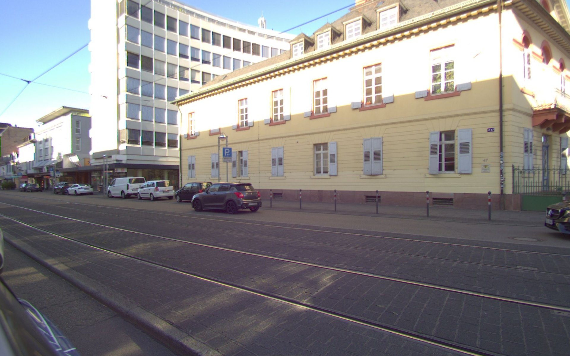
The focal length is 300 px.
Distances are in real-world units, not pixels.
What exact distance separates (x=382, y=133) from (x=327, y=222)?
7.78m

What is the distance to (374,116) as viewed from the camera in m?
16.5

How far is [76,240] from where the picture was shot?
24.2 ft

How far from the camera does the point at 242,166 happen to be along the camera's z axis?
77.9ft

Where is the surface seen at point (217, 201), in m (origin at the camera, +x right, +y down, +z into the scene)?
(-3.03, 1.12, 14.15)

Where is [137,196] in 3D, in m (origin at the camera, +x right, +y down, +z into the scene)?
(-12.67, 1.69, 26.12)

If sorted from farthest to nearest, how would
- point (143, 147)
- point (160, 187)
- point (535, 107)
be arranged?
point (143, 147) > point (160, 187) > point (535, 107)

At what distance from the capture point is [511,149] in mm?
12679

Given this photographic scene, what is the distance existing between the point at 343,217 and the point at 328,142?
23.7ft

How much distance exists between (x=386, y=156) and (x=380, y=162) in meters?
0.45

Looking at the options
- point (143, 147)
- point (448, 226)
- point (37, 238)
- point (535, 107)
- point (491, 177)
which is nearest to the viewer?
point (37, 238)

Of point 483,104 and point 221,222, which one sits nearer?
point 221,222

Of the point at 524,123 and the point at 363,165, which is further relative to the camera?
the point at 363,165

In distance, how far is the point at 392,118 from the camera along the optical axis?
52.0ft

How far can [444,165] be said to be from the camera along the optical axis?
1796 centimetres

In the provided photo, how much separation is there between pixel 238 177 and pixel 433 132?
14344mm

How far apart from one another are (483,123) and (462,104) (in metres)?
1.23

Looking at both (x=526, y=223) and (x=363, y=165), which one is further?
(x=363, y=165)

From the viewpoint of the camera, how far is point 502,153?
12762 mm

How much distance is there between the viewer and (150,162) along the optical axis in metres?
39.6

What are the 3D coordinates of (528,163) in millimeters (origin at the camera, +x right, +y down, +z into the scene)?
(11325, -611, 13518)

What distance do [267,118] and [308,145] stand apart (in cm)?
409

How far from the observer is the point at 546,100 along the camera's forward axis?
1399 centimetres
